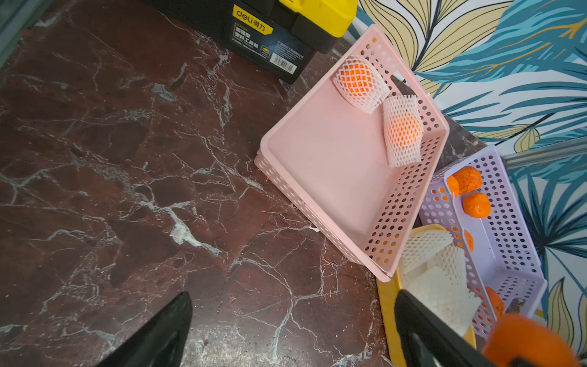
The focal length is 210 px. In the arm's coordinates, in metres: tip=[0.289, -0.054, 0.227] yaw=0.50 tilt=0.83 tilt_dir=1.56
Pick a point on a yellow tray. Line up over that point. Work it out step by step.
Yellow tray: at (388, 305)
Where the gripper would land: (219, 256)
Offset right in the picture ≈ 0.272 m
Offset up in the picture ≈ -0.084 m
Picture right, in the arm's axes = (cos(yaw), sin(yaw)) = (cos(0.50), sin(0.50)) = (0.878, 0.479)
Picture up, in the arm's axes = (-sin(yaw), cos(yaw)) = (-0.479, 0.878)
Move = offset right · picture right + offset up · picture up = 0.272 · (0.878, 0.479) + (-0.084) · (-0.479, 0.878) = (0.279, 0.057) m
New position = tip + move = (0.289, -0.054) + (0.279, 0.057) = (0.568, 0.003) m
Length of the move = √(0.279² + 0.057²) = 0.285 m
Lined up to begin with (within 0.02 m)? 0.285 ≥ 0.02, so no
